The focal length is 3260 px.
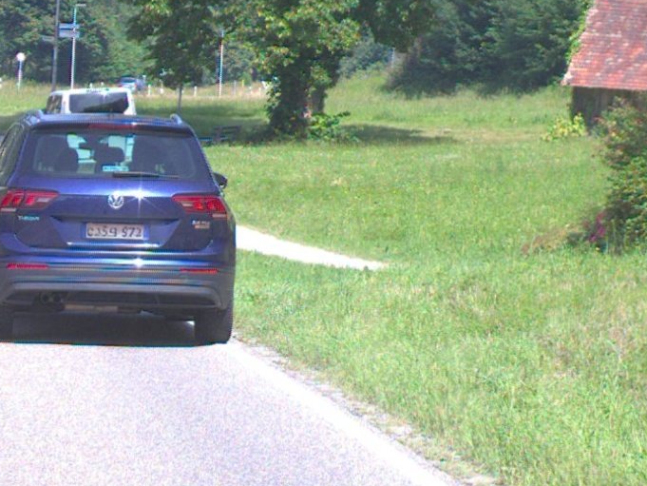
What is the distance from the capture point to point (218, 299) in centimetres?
2199

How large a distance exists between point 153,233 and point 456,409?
5.32 meters

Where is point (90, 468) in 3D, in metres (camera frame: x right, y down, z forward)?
(-1.05, 1.01, 14.66)

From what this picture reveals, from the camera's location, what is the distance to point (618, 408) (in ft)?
51.0

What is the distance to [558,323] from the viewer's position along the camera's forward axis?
19.7 m

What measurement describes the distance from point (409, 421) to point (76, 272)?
4668 mm

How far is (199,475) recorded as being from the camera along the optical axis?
1446 cm

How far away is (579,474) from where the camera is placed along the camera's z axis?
1398cm

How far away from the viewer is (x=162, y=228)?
865 inches

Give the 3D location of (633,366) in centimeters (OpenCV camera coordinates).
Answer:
(163, 64, 1721)

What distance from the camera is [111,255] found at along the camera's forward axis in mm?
21905

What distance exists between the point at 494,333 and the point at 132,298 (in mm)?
2741

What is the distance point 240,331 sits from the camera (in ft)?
73.3

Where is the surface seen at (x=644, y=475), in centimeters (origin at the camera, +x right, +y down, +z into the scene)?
(131, 94, 1332)

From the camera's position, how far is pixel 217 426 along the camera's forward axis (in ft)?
55.6

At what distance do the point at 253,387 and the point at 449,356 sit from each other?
118cm

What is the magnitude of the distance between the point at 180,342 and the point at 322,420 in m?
6.27
